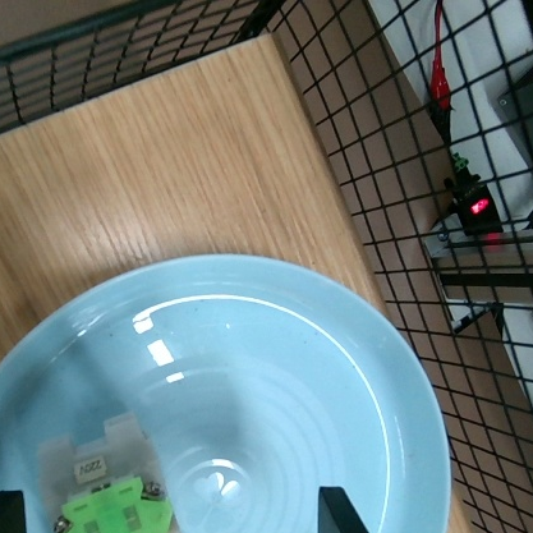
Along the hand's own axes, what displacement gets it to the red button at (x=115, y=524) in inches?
0.7 inches left, 0.1 inches down and 0.5 inches back from the fingertips.
